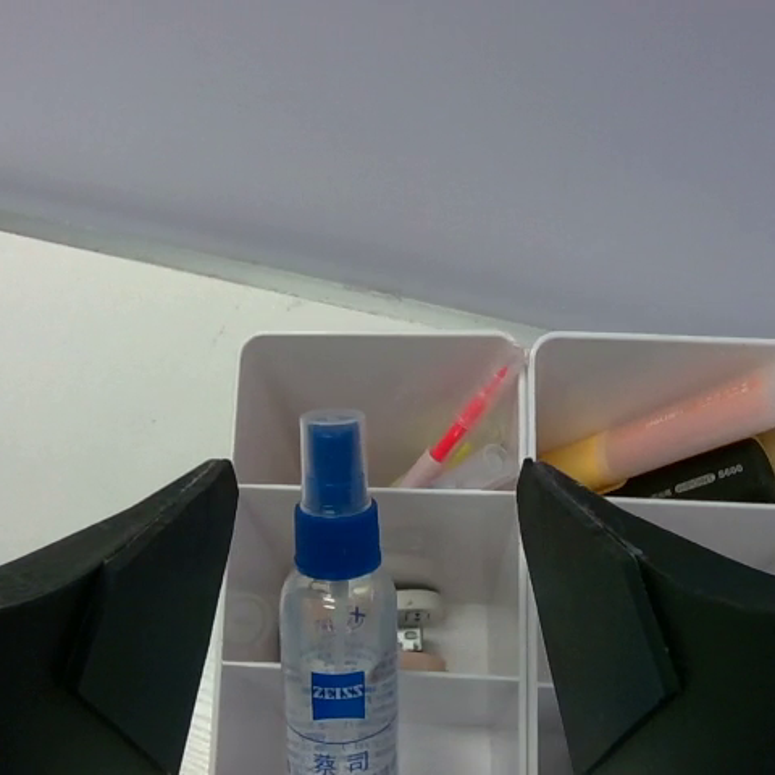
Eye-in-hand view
Operator: Left/right offset of the white plastic organiser box at x=483, y=717 with respect to the end effector?
1: left by 0.04 m
2: right by 0.04 m
Robot: 2
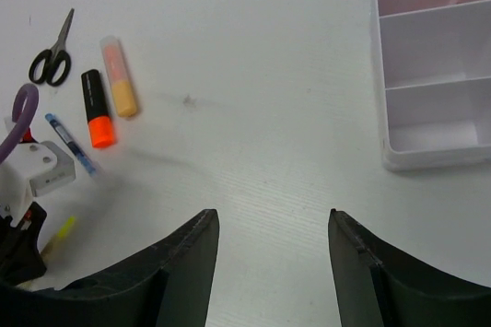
Operator: Left/right offset of the white organiser box at x=472, y=99 with respect to the end effector?
1: right by 0.17 m
2: left by 0.17 m
Robot: 1
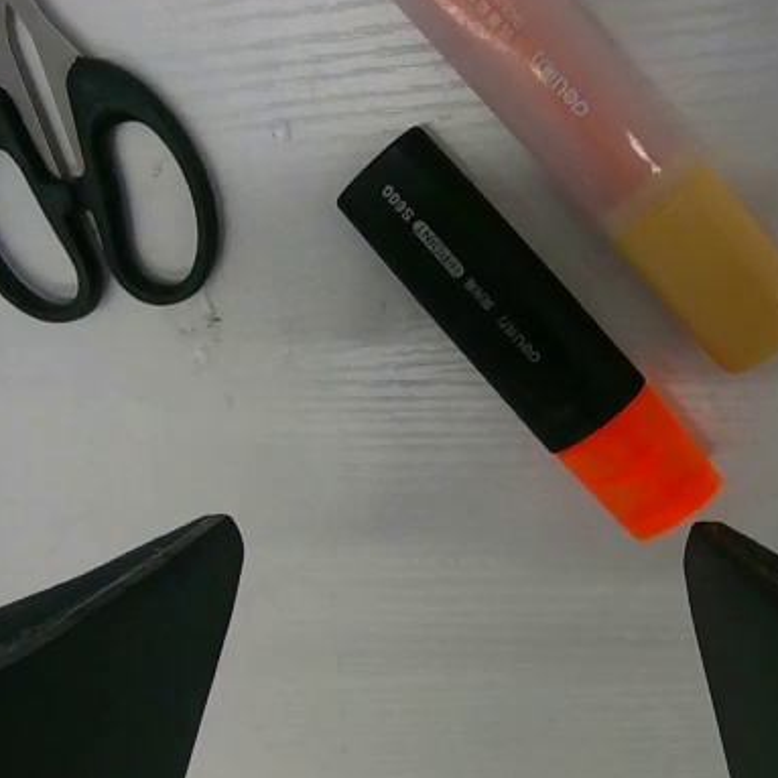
Operator: Left/right offset of the scissors at x=1, y=114 with respect to the end effector?
1: left by 0.10 m
2: right by 0.10 m
Robot: 1
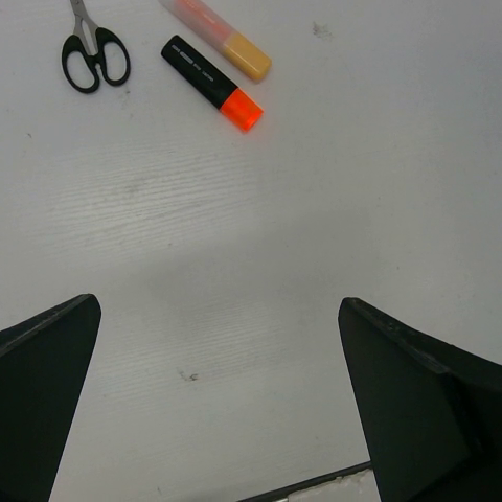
Operator: Left/right offset of the scissors at x=76, y=42 with respect to the end effector?
1: right by 0.14 m
2: left by 0.14 m
Robot: 2
